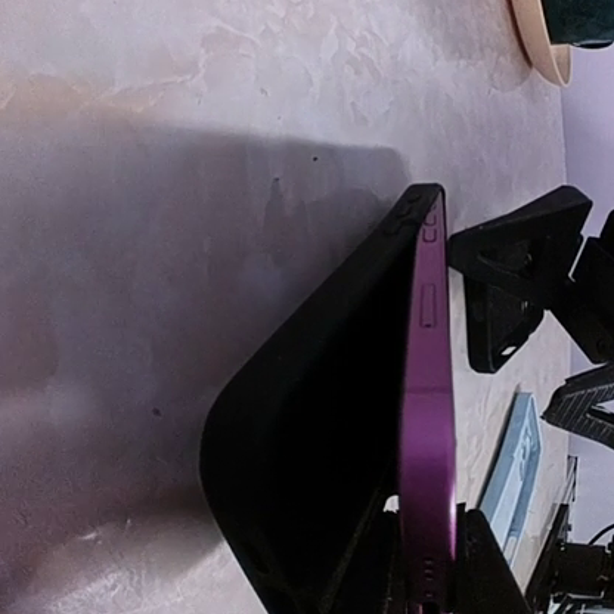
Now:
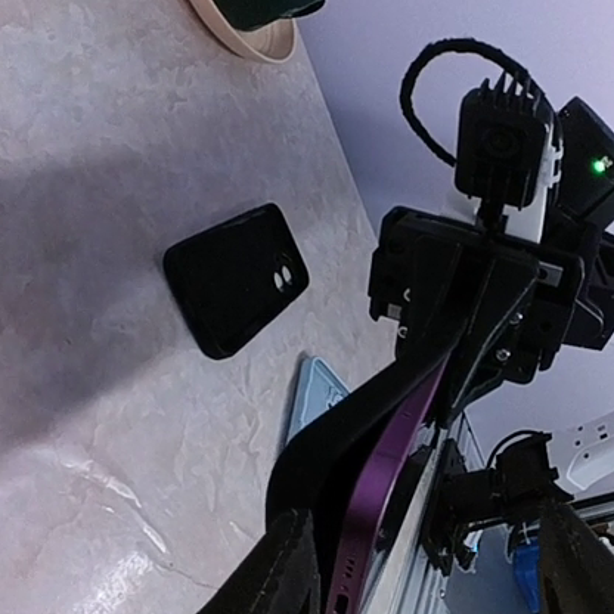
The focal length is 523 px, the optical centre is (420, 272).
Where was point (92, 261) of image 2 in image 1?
hidden
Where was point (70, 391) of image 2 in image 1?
hidden
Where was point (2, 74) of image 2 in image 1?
out of view
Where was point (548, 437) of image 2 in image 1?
out of view
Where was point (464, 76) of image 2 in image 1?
out of view
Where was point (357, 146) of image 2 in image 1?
hidden
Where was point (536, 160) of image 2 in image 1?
moved
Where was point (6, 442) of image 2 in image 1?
hidden
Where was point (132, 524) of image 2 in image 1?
hidden
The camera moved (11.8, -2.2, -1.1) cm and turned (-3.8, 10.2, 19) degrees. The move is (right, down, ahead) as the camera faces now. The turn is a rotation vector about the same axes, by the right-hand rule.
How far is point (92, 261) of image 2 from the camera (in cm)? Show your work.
In image 1: hidden, so can't triangulate
Depth ~ 22.6 cm
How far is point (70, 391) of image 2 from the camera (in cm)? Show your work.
In image 1: hidden, so can't triangulate
Depth ~ 19.2 cm
